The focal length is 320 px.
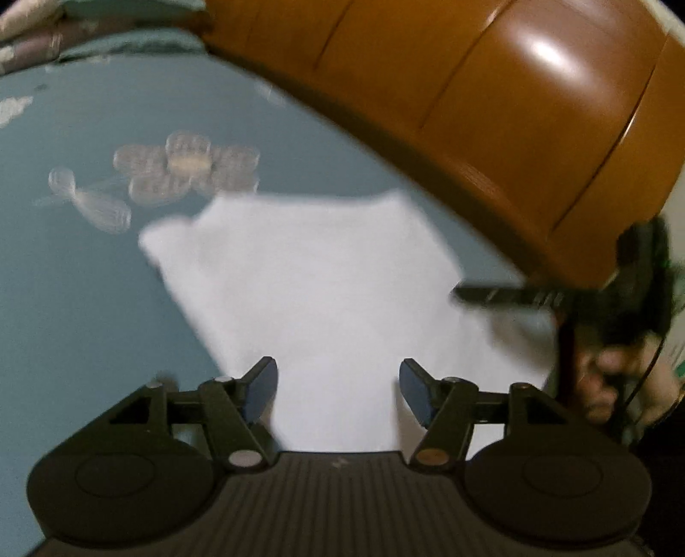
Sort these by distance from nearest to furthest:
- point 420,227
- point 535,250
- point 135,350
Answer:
point 135,350 < point 420,227 < point 535,250

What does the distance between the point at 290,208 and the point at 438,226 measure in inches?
8.95

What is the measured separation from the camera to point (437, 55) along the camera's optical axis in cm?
40.2

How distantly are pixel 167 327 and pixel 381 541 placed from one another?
184 mm

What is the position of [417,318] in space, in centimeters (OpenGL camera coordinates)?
(6.1, -2.2, -24.7)

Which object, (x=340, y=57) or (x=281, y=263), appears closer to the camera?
(x=281, y=263)

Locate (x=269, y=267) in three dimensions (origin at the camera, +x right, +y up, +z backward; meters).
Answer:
(-0.052, 0.016, -0.230)

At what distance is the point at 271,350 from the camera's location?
0.190m

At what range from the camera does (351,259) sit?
264mm

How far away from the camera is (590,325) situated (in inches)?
7.24

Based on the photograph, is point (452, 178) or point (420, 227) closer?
point (420, 227)

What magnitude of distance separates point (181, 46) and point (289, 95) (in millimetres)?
394

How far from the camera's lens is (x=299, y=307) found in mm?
217

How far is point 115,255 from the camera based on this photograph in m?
0.196

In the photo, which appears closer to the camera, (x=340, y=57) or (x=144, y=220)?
(x=144, y=220)

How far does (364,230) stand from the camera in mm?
298

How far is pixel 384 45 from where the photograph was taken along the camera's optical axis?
0.443 m

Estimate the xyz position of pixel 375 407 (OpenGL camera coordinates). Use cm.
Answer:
(2.2, -7.3, -18.9)

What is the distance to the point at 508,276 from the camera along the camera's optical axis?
0.417 meters

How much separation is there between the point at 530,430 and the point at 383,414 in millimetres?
133

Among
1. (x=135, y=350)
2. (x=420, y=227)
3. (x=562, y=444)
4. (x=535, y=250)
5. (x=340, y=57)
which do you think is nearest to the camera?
(x=562, y=444)

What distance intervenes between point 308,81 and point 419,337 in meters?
0.556

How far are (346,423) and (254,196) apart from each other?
0.235m
